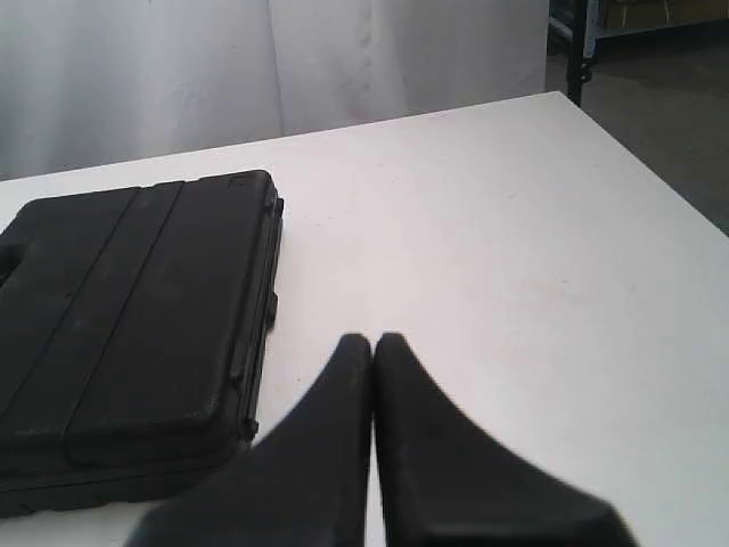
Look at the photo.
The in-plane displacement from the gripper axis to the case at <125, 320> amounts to 13.8 centimeters to the left and 8.0 centimeters down.
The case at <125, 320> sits 25.2 centimeters from the gripper's fingertips.
